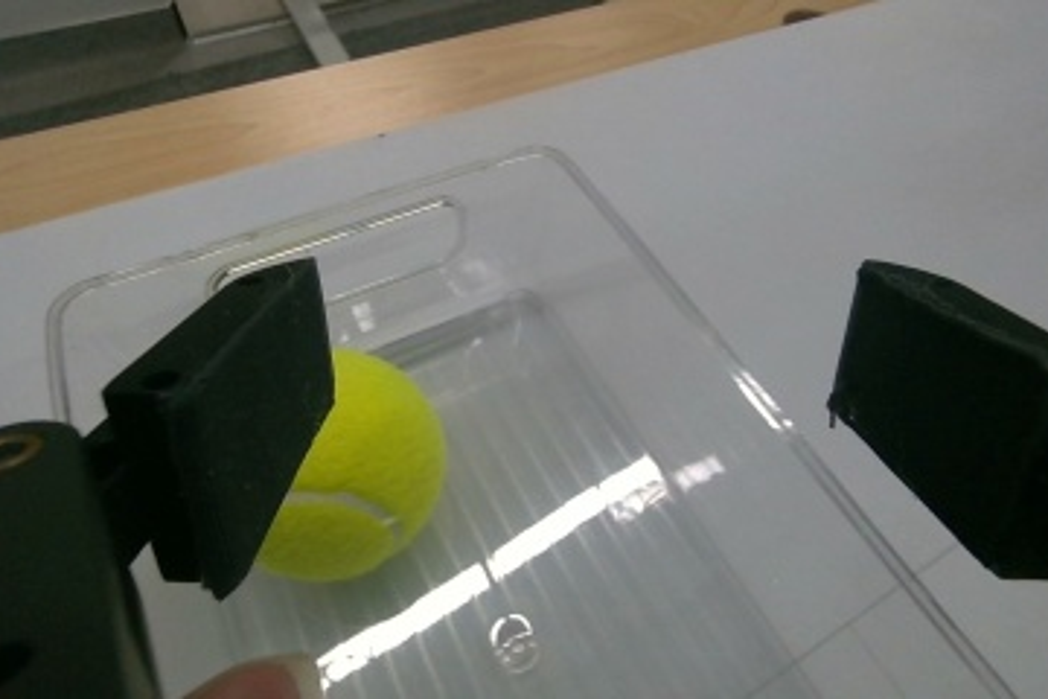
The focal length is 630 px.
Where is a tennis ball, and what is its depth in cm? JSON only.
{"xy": [350, 467], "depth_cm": 15.8}
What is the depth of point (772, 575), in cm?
21.5
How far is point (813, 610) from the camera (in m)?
0.210
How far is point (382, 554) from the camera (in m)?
0.174
